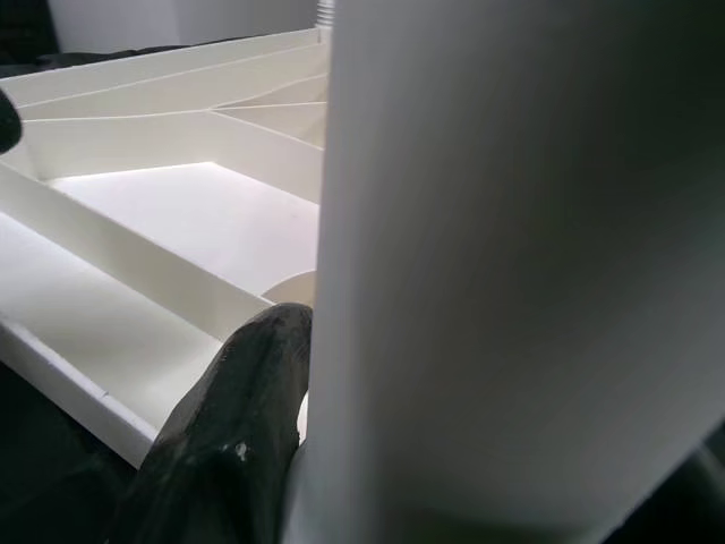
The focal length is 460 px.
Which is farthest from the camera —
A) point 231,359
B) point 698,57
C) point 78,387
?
point 78,387

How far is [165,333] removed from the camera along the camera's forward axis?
0.560 ft

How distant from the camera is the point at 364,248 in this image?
0.061 meters

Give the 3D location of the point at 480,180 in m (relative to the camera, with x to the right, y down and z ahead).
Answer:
(0.013, -0.009, 0.051)

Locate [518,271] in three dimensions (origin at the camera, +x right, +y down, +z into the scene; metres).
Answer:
(0.018, 0.001, 0.053)

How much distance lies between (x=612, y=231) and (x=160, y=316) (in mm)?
168

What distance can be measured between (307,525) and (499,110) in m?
0.061

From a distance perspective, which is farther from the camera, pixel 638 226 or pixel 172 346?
pixel 172 346

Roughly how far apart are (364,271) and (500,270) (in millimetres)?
18

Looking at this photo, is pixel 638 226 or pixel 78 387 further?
pixel 78 387

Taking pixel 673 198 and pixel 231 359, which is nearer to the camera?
pixel 673 198

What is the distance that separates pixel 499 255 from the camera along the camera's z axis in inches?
2.07

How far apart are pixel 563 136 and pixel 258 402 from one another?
50mm

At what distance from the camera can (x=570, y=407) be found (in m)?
0.061

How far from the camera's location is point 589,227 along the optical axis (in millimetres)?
49

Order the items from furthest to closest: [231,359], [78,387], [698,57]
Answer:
[78,387]
[231,359]
[698,57]

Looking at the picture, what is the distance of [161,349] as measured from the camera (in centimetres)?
16.5

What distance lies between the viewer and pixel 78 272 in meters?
0.198

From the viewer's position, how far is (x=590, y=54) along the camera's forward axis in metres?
0.043

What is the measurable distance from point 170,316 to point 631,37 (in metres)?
0.173

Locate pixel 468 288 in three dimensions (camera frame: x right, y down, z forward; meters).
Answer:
(0.013, 0.003, 0.056)

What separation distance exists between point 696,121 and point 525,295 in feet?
0.077

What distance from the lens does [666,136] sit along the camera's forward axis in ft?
0.144
